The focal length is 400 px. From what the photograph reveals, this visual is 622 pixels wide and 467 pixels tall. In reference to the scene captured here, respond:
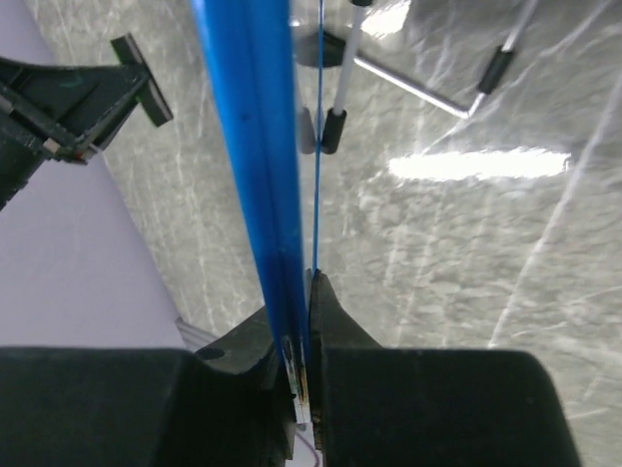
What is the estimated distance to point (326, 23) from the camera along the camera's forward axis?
11.47 inches

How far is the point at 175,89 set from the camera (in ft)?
1.479

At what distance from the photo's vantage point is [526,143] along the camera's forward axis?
243 millimetres

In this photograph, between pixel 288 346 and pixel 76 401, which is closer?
pixel 76 401

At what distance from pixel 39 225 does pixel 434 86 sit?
2.147 ft

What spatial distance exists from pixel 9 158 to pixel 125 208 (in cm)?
45.2

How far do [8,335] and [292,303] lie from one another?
747mm

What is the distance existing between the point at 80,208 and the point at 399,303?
0.580m

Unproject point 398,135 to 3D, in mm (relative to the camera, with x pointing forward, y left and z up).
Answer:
(298, -67, 75)

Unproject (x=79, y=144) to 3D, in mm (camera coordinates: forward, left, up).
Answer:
(306, 179, 68)

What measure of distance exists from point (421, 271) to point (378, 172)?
0.315 ft

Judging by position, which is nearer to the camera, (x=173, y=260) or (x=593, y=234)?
(x=593, y=234)

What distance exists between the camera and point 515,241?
27.7cm

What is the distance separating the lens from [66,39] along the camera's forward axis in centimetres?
56.0

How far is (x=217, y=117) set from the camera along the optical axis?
42.6cm

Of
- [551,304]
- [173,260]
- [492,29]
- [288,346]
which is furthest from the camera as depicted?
[173,260]

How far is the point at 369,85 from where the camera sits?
0.294 metres

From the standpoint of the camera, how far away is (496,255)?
293 mm

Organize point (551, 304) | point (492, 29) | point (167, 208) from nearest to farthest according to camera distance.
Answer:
point (492, 29)
point (551, 304)
point (167, 208)

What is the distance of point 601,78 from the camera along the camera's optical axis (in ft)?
0.668

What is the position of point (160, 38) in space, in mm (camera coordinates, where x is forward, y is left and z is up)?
(424, 162, 210)

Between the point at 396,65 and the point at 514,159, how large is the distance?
10.3cm

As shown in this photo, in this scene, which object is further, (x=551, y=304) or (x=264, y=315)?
(x=551, y=304)
